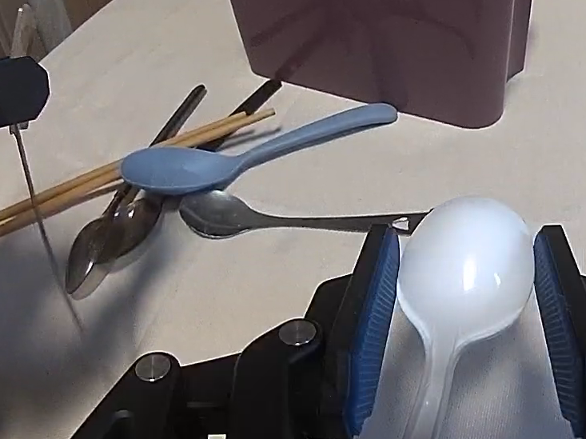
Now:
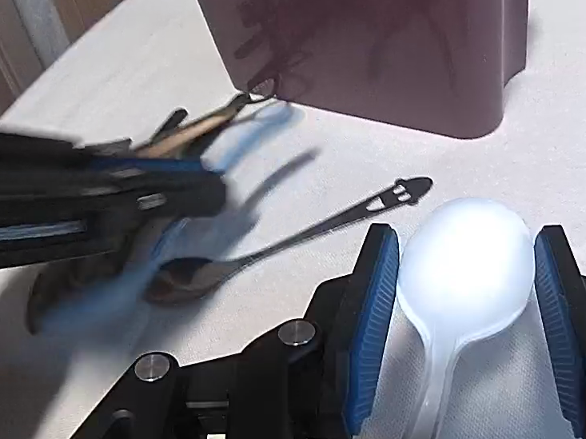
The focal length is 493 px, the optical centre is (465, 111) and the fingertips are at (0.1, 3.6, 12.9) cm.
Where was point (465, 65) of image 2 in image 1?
[475, 66]
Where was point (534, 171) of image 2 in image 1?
[531, 167]
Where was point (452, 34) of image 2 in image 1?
[465, 37]
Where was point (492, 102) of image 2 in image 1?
[497, 100]
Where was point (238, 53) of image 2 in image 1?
[256, 39]
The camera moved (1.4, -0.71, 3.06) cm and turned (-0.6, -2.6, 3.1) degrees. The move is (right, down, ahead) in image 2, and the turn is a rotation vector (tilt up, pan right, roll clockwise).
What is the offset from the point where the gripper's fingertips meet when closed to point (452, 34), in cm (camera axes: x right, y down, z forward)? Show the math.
In image 1: (465, 37)
Lens distortion: small
Corrected for the turn = (465, 37) rotated by (0.6, 2.6, -3.1) degrees = (483, 31)
Parallax in x = 483 - 452 = 31 px
Pixels from centre = 483 - 465 = 18 px
Depth = (focal length × move right - pixels from centre × move ahead) / parallax = (493 × 1.4 - 18 × 3.06) / 31 = (690.2 - 55.08) / 31 = 635.12 / 31 = 20.5 cm
Right of the camera = (x - centre x) × depth / focal length = (452 - 465) × 20.5 / 493 = -0.5 cm
Down from the camera = (y - centre y) × depth / focal length = (34 - 111) × 20.5 / 493 = -3.2 cm
From the fingertips = (right, down, depth) - fingertips = (-0.5, -3.2, 20.5) - (0.1, 3.6, 12.9) = (-0.6, -6.8, 7.6) cm
Is that point where the fingertips would close? no
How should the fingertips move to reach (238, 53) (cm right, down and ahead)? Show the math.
In image 1: (256, 39)
Lens distortion: too large to triangulate
Depth ≈ 26.3 cm
Right of the camera ≈ -13.1 cm
Down from the camera ≈ -3.4 cm
From the fingertips = (right, down, depth) - fingertips = (-13.1, -3.4, 26.3) - (0.1, 3.6, 12.9) = (-13.2, -7.0, 13.4) cm
Is that point where the fingertips would close? no
